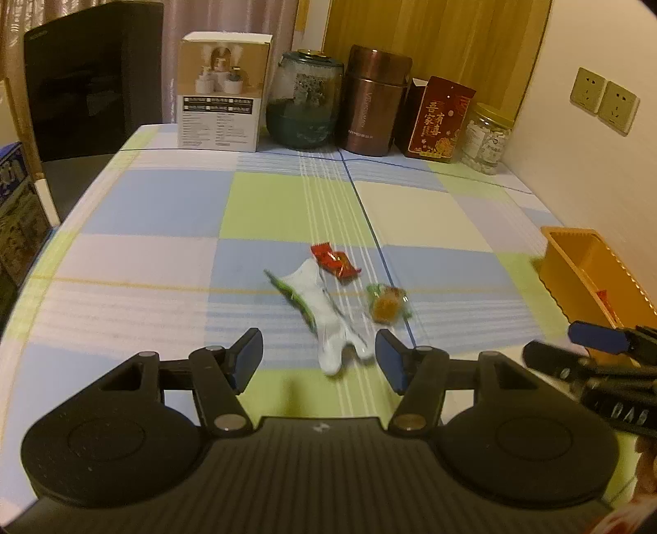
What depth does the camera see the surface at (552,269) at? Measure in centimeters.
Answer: The depth is 31.9 cm.
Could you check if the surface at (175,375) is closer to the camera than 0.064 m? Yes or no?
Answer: No.
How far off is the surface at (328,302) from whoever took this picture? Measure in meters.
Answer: Depth: 0.251 m.
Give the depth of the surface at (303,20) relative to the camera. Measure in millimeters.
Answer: Close to 701 mm.
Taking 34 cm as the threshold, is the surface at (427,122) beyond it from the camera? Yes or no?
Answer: Yes.
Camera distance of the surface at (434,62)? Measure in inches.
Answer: Looks like 19.8 in.
